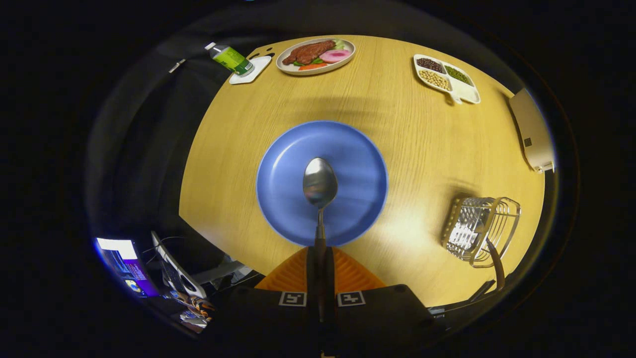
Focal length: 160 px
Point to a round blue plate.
column 283, row 163
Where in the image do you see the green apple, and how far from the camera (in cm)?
There isn't a green apple in this view.
